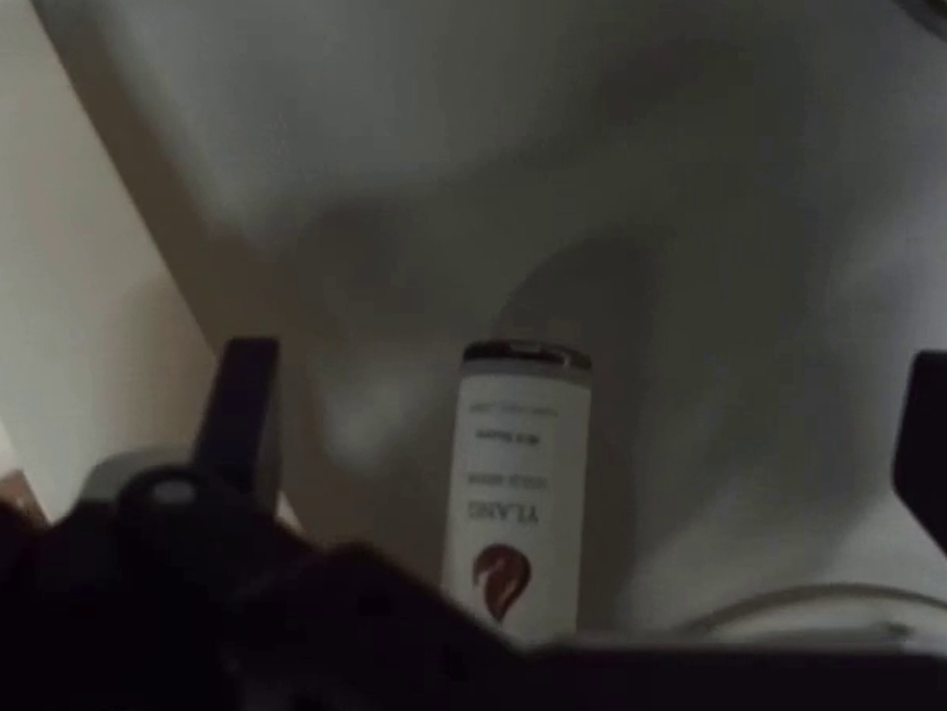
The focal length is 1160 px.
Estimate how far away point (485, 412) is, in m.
0.203
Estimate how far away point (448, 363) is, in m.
0.225
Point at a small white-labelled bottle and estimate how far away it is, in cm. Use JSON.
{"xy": [524, 379], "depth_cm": 20.2}
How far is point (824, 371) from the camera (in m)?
0.231
